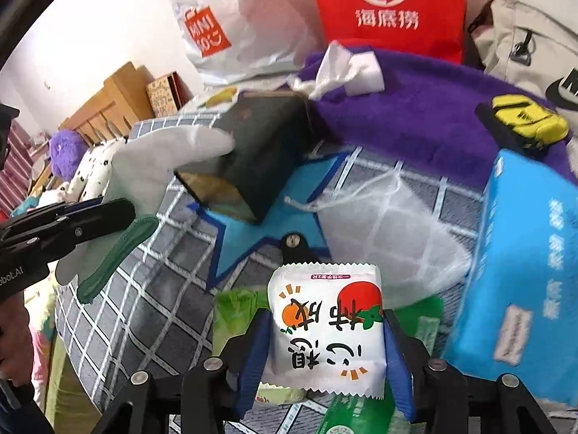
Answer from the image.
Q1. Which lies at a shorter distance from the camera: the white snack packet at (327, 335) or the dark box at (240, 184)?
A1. white snack packet

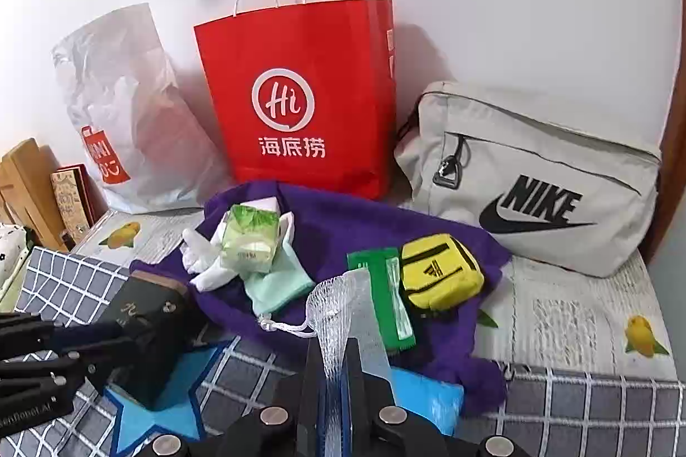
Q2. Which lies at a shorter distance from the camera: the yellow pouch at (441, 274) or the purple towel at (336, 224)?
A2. yellow pouch

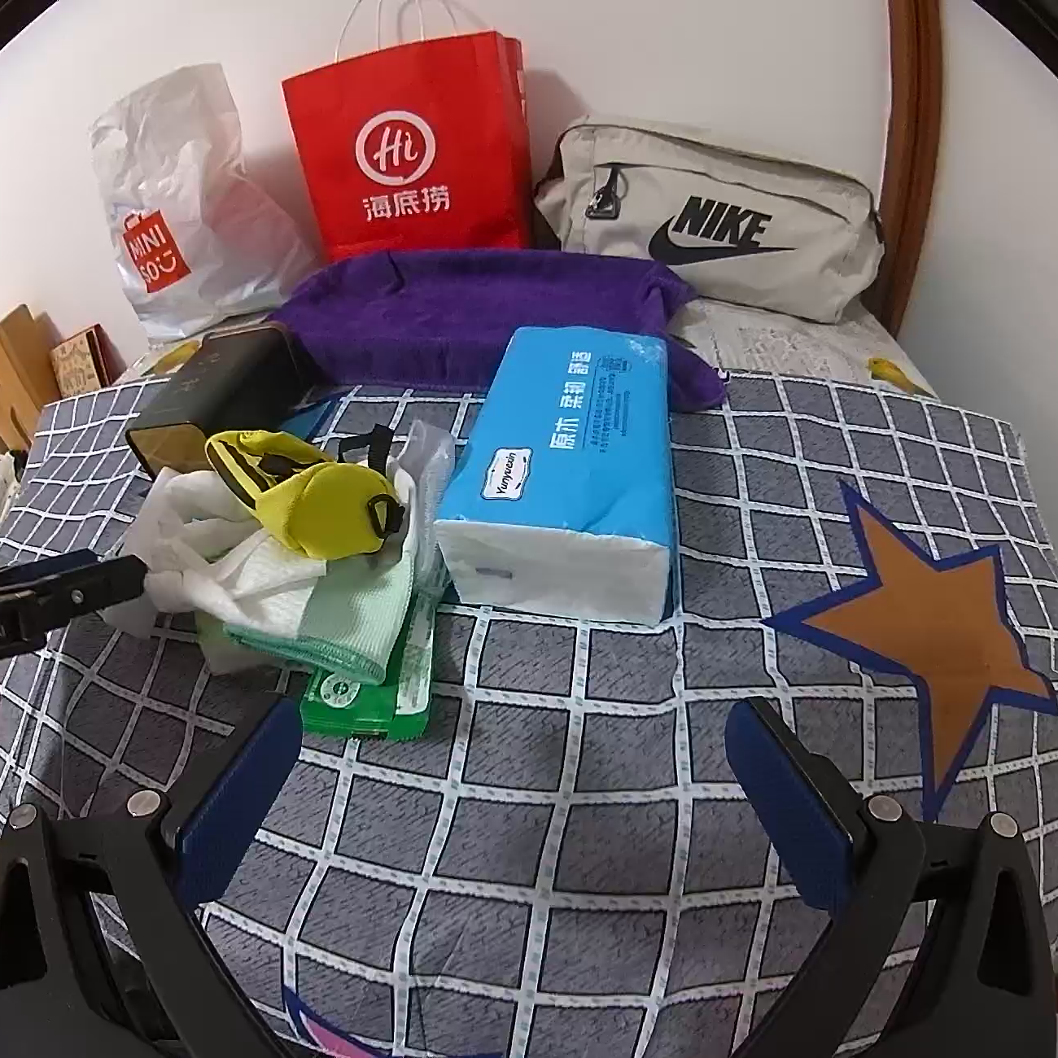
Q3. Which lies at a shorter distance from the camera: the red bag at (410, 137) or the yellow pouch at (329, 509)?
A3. yellow pouch

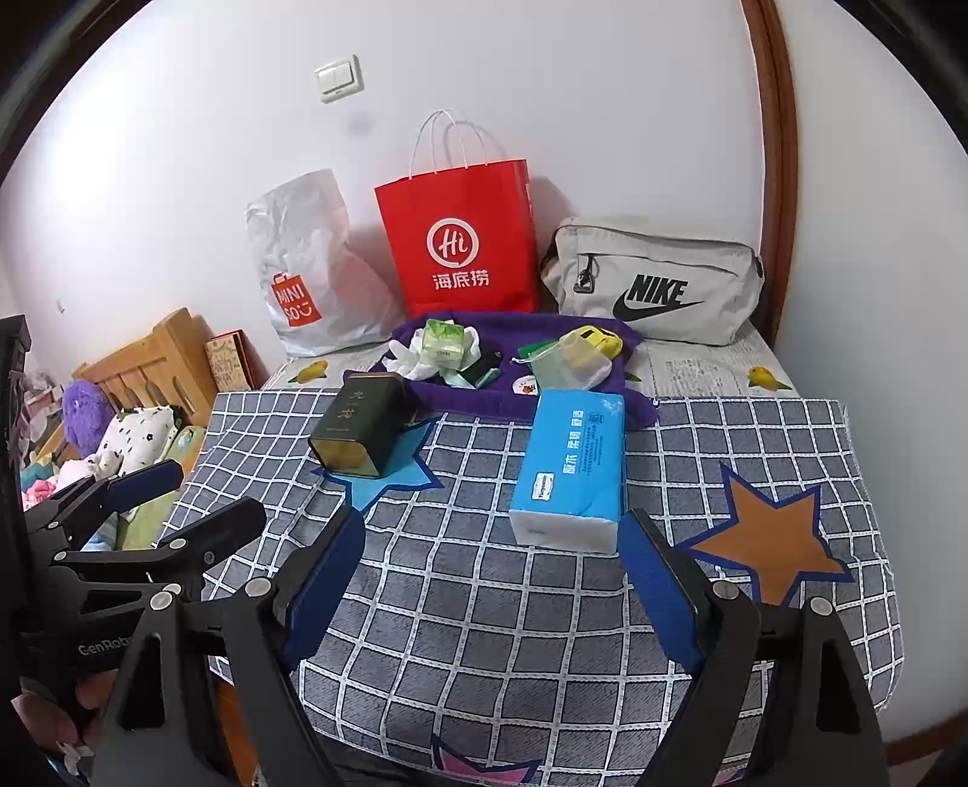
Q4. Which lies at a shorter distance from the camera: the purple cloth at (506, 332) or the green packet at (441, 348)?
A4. green packet

